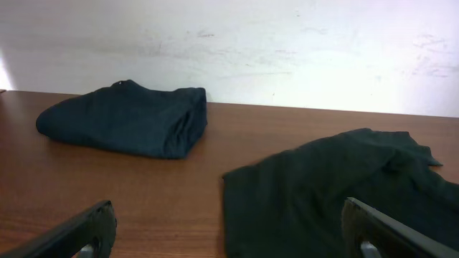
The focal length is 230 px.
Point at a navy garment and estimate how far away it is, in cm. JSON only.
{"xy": [128, 118], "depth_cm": 42.2}
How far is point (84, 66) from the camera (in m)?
0.586
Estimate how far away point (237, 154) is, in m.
0.426
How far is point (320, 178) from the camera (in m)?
0.379
